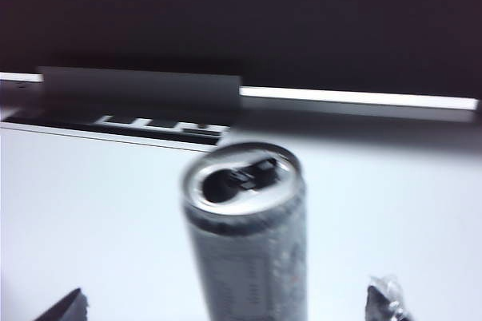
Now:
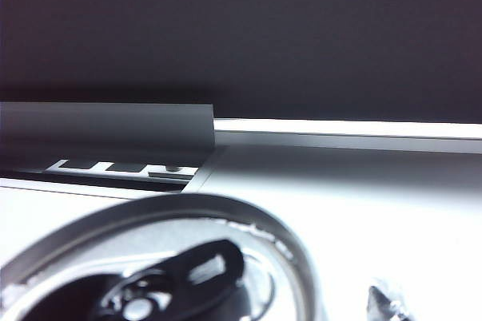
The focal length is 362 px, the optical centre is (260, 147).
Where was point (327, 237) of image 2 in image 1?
[321, 179]
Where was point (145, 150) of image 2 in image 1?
[180, 110]
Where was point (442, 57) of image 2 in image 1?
[424, 42]
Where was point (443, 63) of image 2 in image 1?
[424, 47]
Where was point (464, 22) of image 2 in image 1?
[442, 15]
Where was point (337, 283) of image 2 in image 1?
[326, 209]
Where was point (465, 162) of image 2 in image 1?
[437, 128]
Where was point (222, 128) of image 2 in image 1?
[245, 94]
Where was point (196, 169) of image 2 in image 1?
[225, 127]
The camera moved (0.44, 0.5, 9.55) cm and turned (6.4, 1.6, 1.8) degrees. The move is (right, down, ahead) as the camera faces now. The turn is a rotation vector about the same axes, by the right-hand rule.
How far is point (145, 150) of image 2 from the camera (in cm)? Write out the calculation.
Match in image 1: (180, 110)
Lens distortion: small
Without the rotation = (180, 110) rotated by (-6.4, -1.6, -1.8) degrees = (169, 153)
Parallax in x = 169 - 145 = 24 px
Pixels from centre = 169 - 260 = -91 px
Depth = (focal length * move right - pixels from centre * move ahead) / parallax = (362 * 0.44 - (-91) * 9.55) / 24 = (159.28 - (-869.05)) / 24 = 1028.33 / 24 = 42.8 cm
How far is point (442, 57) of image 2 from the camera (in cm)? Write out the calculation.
Match in image 1: (424, 42)
Lens distortion: small
Without the rotation = (424, 42) rotated by (-6.4, -1.6, -1.8) degrees = (405, 81)
Parallax in x = 405 - 442 = -37 px
Pixels from centre = 405 - 260 = 145 px
Depth = (focal length * move right - pixels from centre * move ahead) / parallax = (362 * 0.44 - 145 * 9.55) / (-37) = (159.28 - 1384.75) / (-37) = -1225.47 / (-37) = 33.1 cm
